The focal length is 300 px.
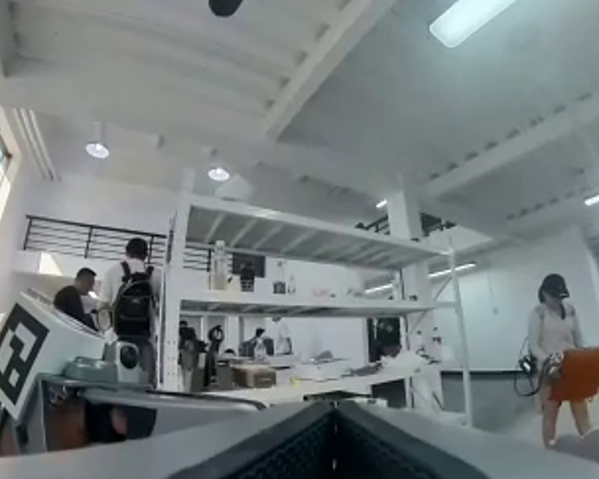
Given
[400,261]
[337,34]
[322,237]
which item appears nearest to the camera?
[337,34]

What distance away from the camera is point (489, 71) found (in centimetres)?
179.4

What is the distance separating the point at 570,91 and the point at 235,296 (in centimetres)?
299.7

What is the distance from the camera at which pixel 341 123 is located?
2.504m

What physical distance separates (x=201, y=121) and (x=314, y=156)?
0.970m

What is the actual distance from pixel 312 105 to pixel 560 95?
2.140m

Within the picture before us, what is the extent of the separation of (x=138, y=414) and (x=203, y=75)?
2.353 meters

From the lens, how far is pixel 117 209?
7122 mm

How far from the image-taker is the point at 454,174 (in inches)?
118.11

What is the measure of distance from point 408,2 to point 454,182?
2061 millimetres

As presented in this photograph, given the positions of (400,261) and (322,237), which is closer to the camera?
(322,237)

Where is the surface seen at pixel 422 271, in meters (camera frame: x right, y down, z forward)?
(1.190, 0.303, 2.706)

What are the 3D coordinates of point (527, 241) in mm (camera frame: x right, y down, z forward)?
(4382, -3, 4774)

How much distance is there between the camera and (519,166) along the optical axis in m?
2.890

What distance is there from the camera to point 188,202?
4.546 ft

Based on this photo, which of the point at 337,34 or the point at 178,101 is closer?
the point at 337,34

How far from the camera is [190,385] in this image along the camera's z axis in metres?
1.145

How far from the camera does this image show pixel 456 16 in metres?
1.116

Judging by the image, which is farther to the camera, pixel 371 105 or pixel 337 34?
pixel 371 105

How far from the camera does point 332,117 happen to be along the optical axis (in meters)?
2.442

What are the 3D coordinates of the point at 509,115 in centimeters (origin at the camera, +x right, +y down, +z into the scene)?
(184.4, -114.7, 217.4)

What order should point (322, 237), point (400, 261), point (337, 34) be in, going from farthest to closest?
point (400, 261) → point (322, 237) → point (337, 34)

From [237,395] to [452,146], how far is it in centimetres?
286.4
